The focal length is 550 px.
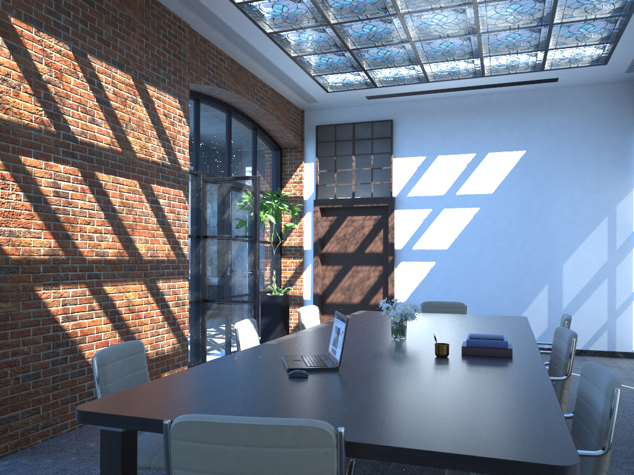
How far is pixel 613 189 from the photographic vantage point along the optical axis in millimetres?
7965

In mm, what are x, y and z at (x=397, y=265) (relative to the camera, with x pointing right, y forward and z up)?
(1324, 8988, -103)

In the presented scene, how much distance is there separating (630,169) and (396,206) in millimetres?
3418

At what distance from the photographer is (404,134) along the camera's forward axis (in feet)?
29.4

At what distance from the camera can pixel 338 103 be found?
29.9ft

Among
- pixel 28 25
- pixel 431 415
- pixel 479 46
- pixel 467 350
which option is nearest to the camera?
pixel 431 415

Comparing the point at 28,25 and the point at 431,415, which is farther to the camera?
the point at 28,25

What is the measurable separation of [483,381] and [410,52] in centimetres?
536

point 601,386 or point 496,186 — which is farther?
point 496,186

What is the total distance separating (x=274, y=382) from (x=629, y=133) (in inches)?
294

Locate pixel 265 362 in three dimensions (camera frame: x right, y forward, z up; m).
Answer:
(-0.29, 3.12, -0.58)

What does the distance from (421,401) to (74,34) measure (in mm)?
4052

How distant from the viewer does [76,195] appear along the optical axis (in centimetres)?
448

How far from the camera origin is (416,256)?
8.89 meters

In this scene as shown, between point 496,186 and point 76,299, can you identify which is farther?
point 496,186

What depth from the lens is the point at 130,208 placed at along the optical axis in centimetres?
512

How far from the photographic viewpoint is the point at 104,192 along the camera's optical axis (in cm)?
479

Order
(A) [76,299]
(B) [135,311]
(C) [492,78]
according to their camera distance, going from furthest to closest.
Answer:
1. (C) [492,78]
2. (B) [135,311]
3. (A) [76,299]

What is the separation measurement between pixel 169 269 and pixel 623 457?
14.2 ft

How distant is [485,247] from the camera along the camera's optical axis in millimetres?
8541

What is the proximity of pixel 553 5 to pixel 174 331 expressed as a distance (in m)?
5.17

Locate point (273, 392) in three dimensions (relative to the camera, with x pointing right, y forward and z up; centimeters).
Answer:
(-19, 240, -58)

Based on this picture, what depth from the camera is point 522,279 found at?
8.36 meters
